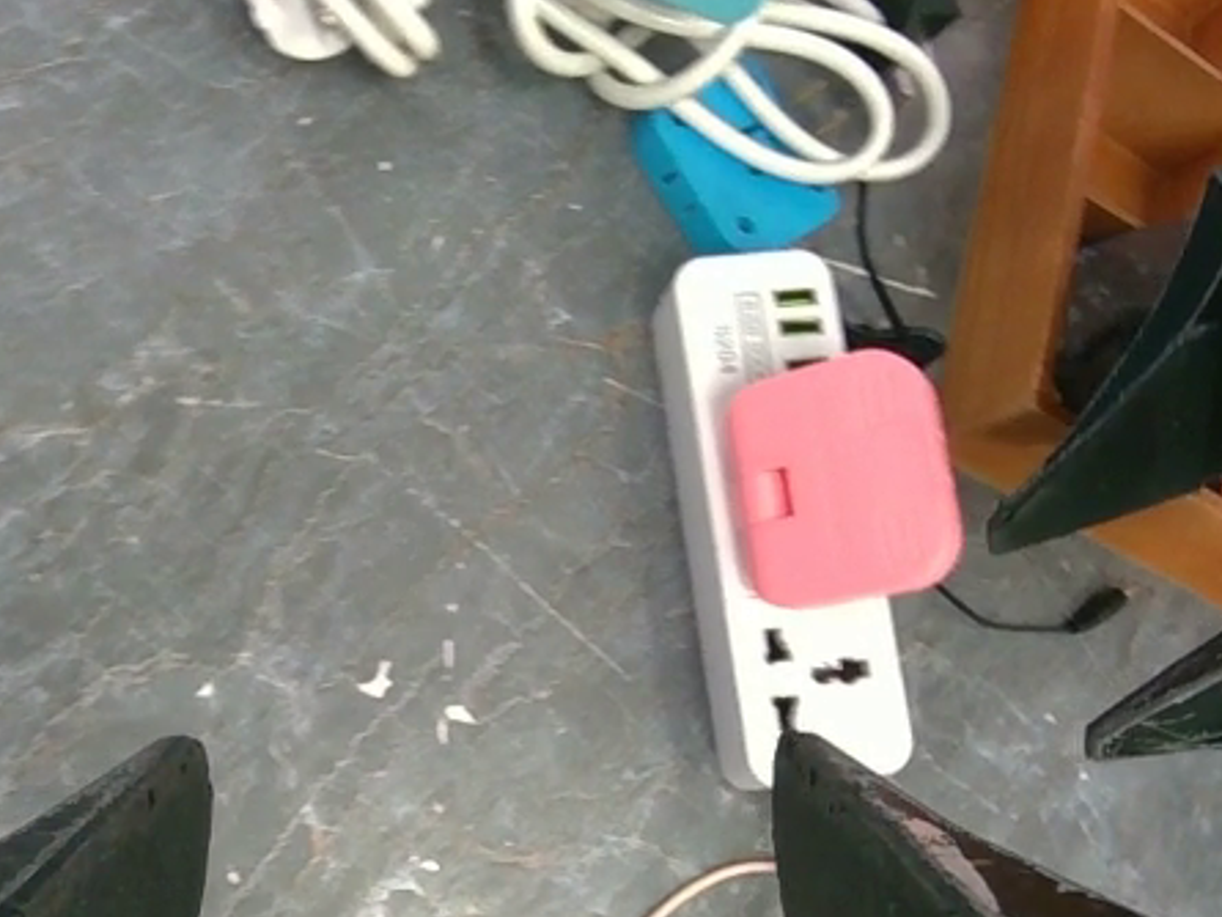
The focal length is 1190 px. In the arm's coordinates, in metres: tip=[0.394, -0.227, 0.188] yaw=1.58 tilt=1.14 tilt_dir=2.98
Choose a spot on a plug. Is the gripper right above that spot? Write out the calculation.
Plug: at (844, 473)
Going straight down, the gripper lands at: (257, 828)
Error right in the picture ≈ 0.142 m
Error up in the picture ≈ 0.092 m
Picture right, in the arm's axes = (cos(yaw), sin(yaw)) = (cos(1.58), sin(1.58)) = (-0.009, 1.000)
Picture up, in the arm's axes = (-sin(yaw), cos(yaw)) = (-1.000, -0.009)
Move = error right × picture right + error up × picture up = 0.142 × (-0.009, 1.000) + 0.092 × (-1.000, -0.009) = (-0.093, 0.141) m
New position = tip + move = (0.394, -0.227) + (-0.093, 0.141) = (0.301, -0.086) m
Distance to move = √((-0.093)² + 0.141²) = 0.169 m
Lined up (within 0.02 m)? 0.169 ≥ 0.02, so no
